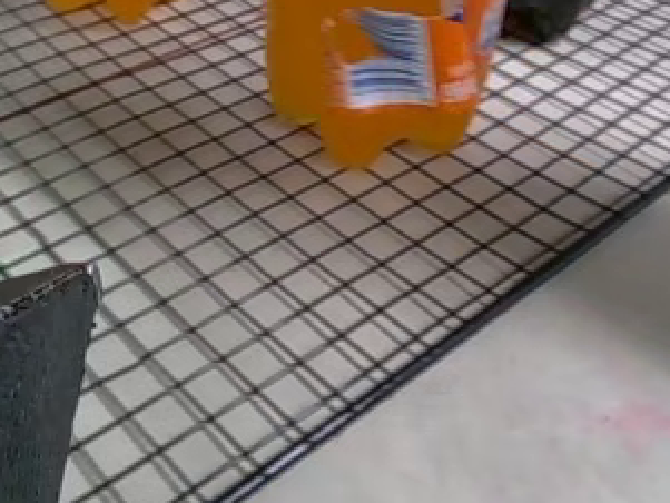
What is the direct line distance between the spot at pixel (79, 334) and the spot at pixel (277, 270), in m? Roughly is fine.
Close to 0.13 m.
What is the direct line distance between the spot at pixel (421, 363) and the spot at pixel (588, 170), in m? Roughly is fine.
Close to 0.09 m.
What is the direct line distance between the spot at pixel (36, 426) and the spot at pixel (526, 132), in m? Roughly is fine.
Close to 0.22 m.
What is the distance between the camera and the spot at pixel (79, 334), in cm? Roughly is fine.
Around 10 cm.
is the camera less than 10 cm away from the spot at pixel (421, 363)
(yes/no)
No.
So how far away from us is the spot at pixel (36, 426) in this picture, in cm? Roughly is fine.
Maybe 8 cm.
